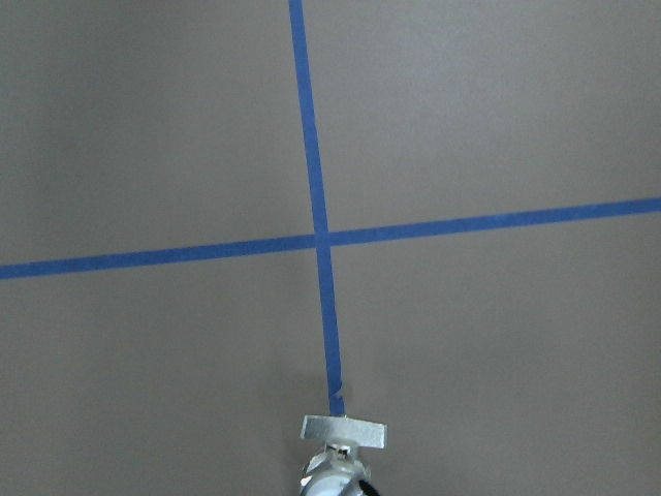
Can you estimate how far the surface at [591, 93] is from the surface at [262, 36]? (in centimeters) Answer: 24.6
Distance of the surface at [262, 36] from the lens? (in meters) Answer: 0.358
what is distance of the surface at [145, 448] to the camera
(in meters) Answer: 0.318
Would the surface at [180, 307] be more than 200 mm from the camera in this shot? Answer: Yes.
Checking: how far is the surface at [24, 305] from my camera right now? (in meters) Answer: 0.332
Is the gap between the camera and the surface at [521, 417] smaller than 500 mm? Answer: Yes.
